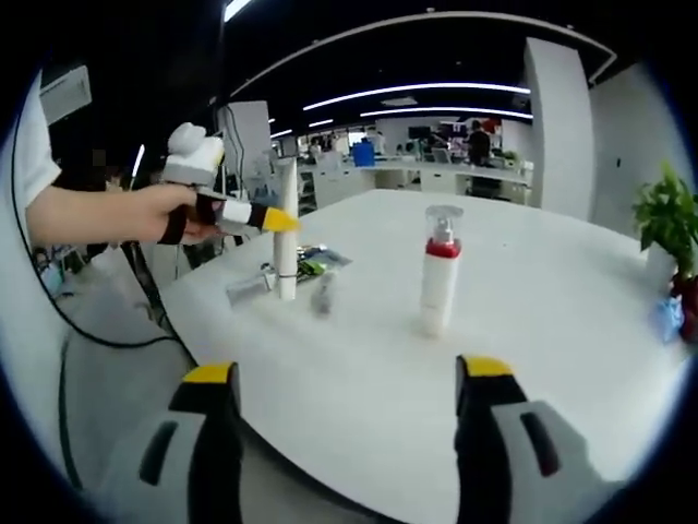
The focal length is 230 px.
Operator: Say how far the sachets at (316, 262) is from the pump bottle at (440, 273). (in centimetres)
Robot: 31.0
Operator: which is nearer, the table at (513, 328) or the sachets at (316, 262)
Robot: table
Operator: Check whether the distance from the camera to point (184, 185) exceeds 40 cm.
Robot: no
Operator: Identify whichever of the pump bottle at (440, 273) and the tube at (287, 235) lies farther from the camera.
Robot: tube
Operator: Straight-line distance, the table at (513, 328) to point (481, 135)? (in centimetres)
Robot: 420.6
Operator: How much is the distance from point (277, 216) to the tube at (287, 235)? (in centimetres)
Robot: 2.9
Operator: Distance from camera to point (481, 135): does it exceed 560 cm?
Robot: no
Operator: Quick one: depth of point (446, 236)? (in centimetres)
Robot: 22.5
